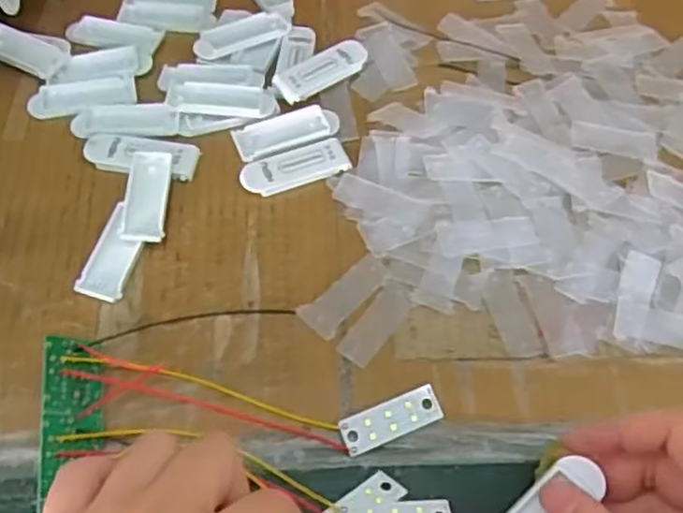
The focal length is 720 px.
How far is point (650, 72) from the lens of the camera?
1.462 ft

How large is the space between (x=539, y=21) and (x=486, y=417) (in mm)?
271

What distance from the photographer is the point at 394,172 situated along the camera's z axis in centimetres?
37.8

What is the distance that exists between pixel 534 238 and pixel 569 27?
180 millimetres

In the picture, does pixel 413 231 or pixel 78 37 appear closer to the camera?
pixel 413 231

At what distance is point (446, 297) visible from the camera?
0.35 meters

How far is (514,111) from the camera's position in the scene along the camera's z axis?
1.325ft

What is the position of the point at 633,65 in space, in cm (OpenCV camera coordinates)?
(17.9, -11.7, 44.4)

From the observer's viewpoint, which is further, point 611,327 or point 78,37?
point 78,37

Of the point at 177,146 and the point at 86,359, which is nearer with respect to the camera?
the point at 86,359

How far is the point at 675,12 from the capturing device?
486 millimetres

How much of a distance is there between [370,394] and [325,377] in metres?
0.02

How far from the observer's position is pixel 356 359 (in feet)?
1.11

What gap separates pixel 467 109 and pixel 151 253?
0.18 m

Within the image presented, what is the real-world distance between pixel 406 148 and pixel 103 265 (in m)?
0.16

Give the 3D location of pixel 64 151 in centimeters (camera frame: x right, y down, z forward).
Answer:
(-14.7, -5.6, 38.3)

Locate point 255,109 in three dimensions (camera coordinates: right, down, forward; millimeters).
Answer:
(-47, -81, 398)

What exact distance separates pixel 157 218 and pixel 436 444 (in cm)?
17.0

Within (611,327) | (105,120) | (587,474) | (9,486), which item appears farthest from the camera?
(105,120)

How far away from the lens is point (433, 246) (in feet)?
1.19

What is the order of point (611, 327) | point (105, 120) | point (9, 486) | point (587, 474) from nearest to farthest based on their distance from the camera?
point (587, 474) < point (9, 486) < point (611, 327) < point (105, 120)

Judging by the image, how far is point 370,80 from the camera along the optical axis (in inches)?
16.66

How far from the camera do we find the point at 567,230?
36.4 cm
